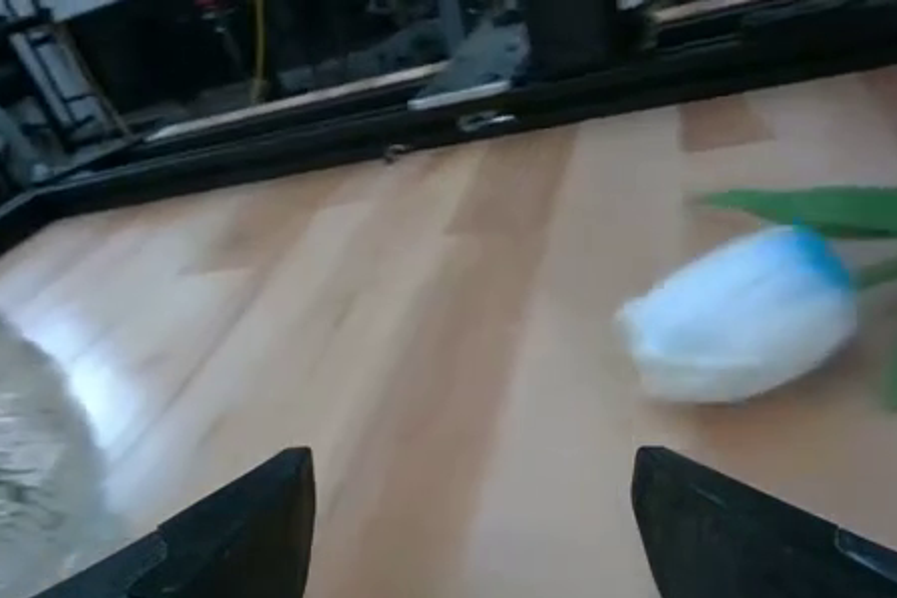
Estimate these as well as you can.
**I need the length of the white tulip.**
Approx. 4.6 cm

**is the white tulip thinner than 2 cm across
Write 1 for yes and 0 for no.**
0

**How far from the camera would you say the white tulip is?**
Approx. 13.3 cm

